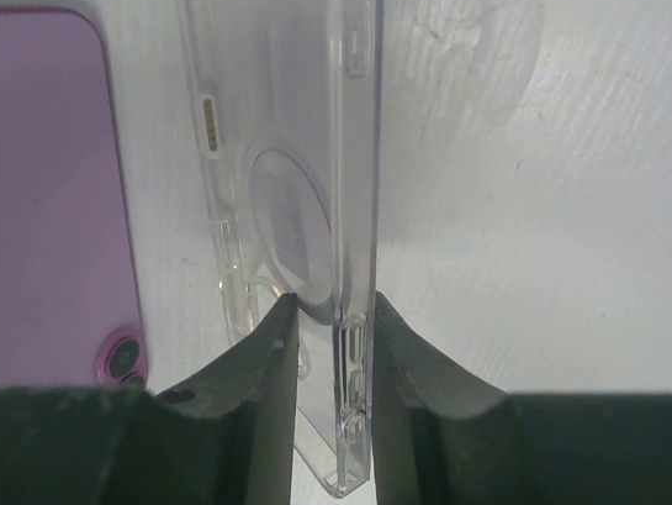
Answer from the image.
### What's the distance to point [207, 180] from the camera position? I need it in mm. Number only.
156

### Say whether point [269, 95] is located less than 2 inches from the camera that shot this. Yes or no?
No

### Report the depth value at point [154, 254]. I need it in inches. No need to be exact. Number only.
7

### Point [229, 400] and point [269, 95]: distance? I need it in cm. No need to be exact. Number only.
10

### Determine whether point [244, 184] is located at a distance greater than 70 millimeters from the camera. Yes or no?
Yes

